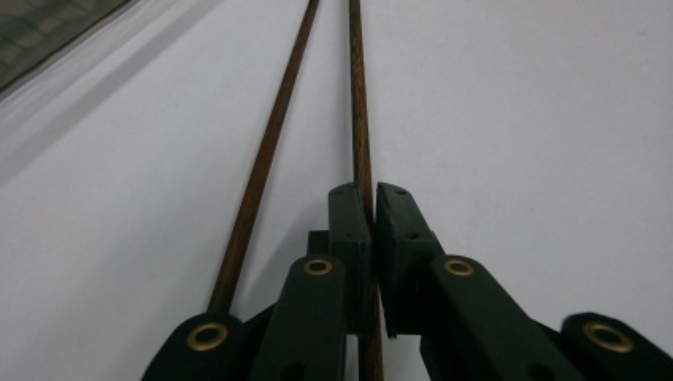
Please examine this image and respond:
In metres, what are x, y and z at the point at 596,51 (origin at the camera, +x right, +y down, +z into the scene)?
(0.131, -0.070, 0.173)

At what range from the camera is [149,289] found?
4.34 inches

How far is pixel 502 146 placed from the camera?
14.4cm

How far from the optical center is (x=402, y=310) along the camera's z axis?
0.258ft

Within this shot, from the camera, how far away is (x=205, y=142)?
135 millimetres

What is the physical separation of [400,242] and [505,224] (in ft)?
0.236

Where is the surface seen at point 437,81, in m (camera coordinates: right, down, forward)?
(0.046, -0.050, 0.157)

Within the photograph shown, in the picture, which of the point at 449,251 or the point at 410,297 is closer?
the point at 410,297

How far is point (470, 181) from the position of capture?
13.6 cm

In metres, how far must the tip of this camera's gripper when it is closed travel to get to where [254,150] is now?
0.052

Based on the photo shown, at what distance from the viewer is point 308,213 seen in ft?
0.411

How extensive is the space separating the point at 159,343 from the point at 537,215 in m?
0.139

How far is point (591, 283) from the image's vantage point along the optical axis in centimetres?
12.1

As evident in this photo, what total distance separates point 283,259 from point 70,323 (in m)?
0.067

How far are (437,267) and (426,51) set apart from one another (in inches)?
4.99

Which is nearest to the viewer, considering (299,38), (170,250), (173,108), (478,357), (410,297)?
(478,357)

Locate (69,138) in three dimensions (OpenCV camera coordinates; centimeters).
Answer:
(-10.3, -2.0, 13.2)

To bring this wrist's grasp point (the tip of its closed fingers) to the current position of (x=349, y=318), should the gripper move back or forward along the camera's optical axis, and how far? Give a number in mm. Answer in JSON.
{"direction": "back", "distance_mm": 35}

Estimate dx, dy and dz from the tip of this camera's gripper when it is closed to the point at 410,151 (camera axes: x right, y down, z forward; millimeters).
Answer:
(20, -23, 26)

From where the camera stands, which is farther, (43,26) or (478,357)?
(43,26)

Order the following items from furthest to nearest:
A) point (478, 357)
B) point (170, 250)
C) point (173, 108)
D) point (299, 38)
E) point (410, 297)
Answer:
point (299, 38)
point (173, 108)
point (170, 250)
point (410, 297)
point (478, 357)

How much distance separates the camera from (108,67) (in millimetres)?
148

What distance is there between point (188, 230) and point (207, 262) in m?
0.014

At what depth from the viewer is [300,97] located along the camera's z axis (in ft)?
0.485

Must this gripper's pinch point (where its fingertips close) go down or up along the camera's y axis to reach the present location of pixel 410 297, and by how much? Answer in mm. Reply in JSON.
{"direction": "down", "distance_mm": 17}

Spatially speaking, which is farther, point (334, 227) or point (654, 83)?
point (654, 83)

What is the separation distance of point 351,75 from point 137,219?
4.09 inches
